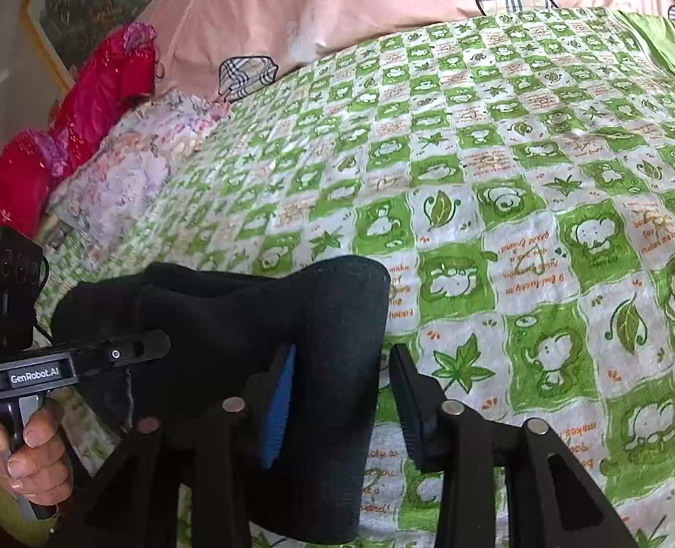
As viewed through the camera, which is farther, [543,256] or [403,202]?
[403,202]

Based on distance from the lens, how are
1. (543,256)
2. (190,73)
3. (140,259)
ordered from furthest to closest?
(190,73) → (140,259) → (543,256)

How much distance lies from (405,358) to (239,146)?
1.248 feet

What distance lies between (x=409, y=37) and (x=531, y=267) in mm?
399

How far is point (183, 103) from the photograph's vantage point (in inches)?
20.42

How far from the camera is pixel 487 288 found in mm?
118

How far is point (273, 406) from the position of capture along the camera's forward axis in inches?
3.08

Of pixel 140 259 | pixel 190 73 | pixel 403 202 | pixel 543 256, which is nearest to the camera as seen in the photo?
pixel 543 256

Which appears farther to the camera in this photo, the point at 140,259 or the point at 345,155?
the point at 140,259

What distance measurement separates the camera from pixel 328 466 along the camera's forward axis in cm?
8.6

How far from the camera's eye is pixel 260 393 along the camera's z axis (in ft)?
0.271

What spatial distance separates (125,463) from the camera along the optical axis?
4.7cm

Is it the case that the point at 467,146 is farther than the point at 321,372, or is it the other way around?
the point at 467,146

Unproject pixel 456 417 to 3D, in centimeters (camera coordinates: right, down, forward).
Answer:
(3.2, 3.9, 6.9)

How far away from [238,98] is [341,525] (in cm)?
65.4

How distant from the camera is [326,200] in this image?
21.4 cm

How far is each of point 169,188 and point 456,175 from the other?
0.446m

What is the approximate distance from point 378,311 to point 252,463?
7.3 centimetres

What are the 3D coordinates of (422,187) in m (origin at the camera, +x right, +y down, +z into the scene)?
(0.052, -0.053, 0.169)

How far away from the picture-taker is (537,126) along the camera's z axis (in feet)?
0.547

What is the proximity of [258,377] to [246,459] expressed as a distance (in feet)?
0.106

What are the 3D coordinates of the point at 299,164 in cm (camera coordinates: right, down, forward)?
(-3.7, -10.6, 27.0)

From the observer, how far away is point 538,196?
12.5 centimetres
